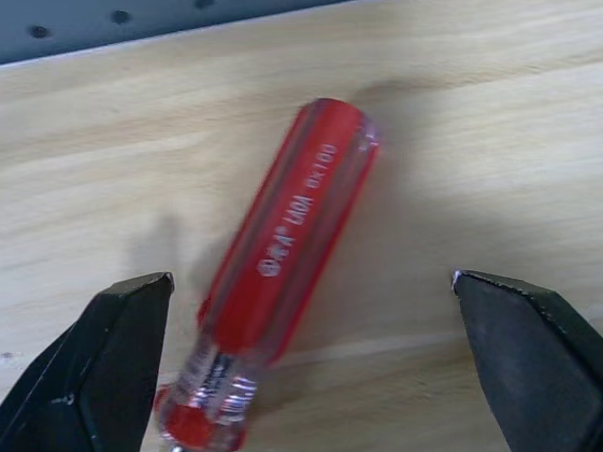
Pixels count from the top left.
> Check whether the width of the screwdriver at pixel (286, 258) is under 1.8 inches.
yes
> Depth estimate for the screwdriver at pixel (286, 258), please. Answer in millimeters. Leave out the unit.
99
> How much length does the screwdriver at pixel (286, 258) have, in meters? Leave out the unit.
0.09
